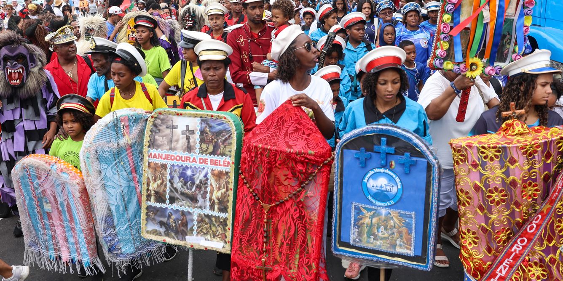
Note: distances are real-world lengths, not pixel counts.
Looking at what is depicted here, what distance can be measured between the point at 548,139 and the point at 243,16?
7.81m

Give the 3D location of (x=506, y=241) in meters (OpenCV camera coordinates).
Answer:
(1.32, 0.59, 2.97)

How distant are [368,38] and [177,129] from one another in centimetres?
505

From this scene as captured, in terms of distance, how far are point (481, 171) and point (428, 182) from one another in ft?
1.01

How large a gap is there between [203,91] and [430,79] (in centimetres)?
181

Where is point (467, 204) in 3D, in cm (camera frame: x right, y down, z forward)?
(109, 38, 296)

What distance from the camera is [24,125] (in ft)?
16.8

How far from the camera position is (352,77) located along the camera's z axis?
624 cm

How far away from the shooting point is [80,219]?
3921 millimetres

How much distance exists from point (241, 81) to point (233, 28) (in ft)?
2.95

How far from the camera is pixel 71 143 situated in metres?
4.39

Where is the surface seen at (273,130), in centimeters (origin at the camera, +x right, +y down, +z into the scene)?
(-5, -7, 326)

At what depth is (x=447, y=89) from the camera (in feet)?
11.8

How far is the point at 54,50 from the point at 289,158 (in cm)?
470

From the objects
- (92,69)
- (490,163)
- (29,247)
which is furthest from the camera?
(92,69)

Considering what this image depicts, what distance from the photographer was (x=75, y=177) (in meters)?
3.84

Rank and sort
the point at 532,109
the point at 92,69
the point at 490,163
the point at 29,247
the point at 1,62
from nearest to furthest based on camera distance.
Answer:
the point at 490,163 → the point at 532,109 → the point at 29,247 → the point at 1,62 → the point at 92,69

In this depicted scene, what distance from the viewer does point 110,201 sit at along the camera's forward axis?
3.81m

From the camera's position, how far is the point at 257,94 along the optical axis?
5301mm

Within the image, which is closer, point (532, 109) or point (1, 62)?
point (532, 109)

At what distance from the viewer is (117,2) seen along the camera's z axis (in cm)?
1215

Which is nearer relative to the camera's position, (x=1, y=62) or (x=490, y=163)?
(x=490, y=163)

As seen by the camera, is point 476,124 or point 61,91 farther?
point 61,91
